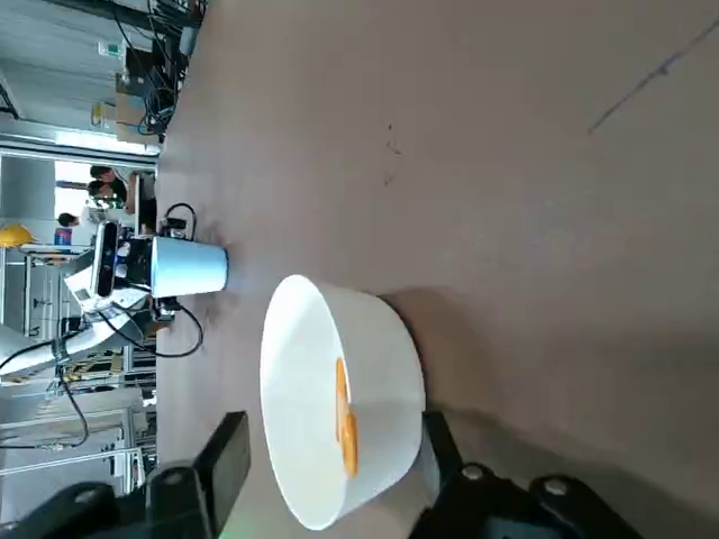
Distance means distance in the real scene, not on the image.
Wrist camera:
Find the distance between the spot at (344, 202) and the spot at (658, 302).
19.1 cm
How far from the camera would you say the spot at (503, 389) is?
15.9 cm
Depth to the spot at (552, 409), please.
14.1 cm
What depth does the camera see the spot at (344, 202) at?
27.5 cm
